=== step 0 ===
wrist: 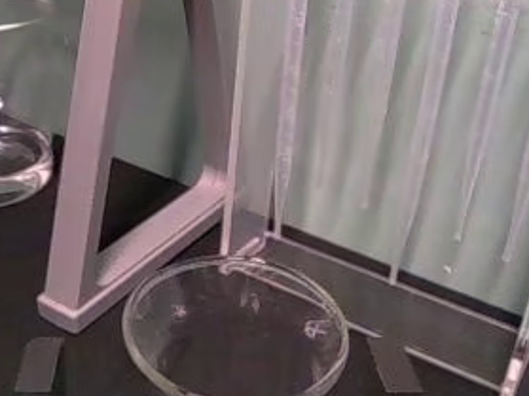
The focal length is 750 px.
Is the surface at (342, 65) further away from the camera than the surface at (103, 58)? Yes
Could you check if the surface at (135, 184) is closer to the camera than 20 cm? No
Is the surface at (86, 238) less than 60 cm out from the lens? Yes
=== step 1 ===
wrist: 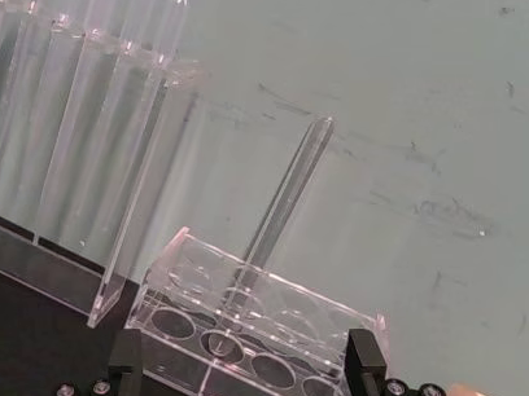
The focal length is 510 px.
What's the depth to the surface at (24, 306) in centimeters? 32.6
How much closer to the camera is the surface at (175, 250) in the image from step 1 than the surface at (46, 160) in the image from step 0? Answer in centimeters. 12.0
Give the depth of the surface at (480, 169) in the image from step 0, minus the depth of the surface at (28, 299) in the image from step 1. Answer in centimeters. 5.8
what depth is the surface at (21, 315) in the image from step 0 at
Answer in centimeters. 36.8
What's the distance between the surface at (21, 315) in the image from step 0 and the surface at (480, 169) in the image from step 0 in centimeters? 24.2
